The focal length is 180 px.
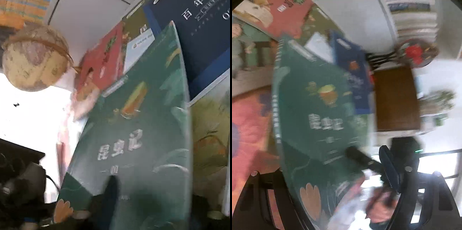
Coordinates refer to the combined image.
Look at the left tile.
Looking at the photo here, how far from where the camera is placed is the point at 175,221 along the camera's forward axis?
81 mm

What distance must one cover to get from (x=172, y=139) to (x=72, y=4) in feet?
1.487

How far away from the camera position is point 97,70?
1.259 feet

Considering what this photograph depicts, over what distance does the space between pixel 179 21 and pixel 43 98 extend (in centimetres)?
191.8

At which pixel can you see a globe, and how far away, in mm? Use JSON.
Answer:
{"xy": [34, 59], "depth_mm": 368}

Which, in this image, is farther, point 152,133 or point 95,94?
point 95,94

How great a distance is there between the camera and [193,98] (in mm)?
125

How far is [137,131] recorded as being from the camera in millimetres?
148

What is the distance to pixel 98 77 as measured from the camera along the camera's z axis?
1.191 ft

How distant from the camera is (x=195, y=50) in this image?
13.2cm

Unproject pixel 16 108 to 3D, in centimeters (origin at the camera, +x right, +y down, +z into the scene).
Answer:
(-105.4, -9.3, 166.2)

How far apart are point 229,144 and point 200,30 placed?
10.2 cm

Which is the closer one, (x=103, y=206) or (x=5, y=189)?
(x=103, y=206)

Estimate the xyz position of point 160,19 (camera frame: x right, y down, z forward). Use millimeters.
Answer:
(53, -125, 199)

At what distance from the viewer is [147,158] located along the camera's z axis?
123 millimetres

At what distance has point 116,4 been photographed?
1.316 feet

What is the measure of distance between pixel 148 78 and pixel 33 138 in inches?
69.46

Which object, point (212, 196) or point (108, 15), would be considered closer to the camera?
point (212, 196)
